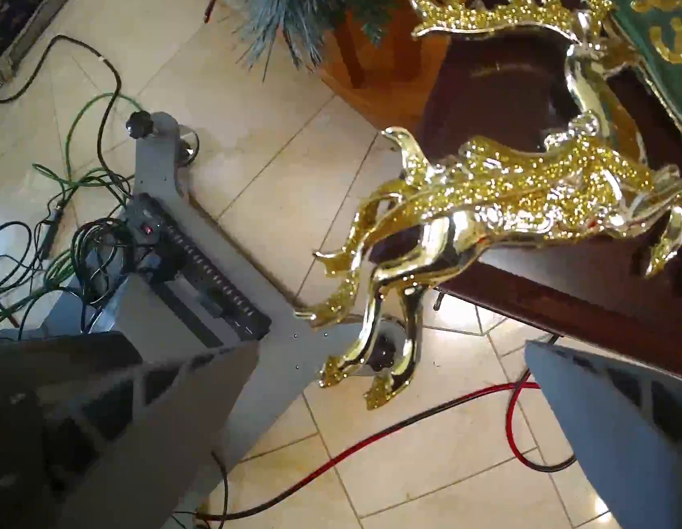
how far away is the ornament @ (526, 191) from the camera in this shot
Round it. Reply in plain English.

In this image, the depth of the ornament @ (526, 191) is roughly 11 centimetres.

From the camera's point of view, is the spot at (510, 91) or the spot at (114, 87) farther away? Reply in plain English.

For the spot at (114, 87) versus the spot at (510, 91), the deeper object is the spot at (114, 87).

the spot at (365, 179) further than 60 centimetres from cam
True or false?

True.

The spot at (550, 523) — depth? Round it. Reply in plain English.

The depth at the spot at (550, 523) is 72 centimetres.

what depth is the spot at (273, 292) at
Round it. Reply in plain English.

The spot at (273, 292) sits 77 centimetres from the camera.

Give me the depth of the spot at (345, 482). Round it. Reply in plain English.

Along the camera's viewing axis, the spot at (345, 482) is 82 centimetres out.

What's the camera's distance to the spot at (437, 260)? Round it. Reply in plain English.

From where the picture was taken, the spot at (437, 260) is about 12 centimetres away.

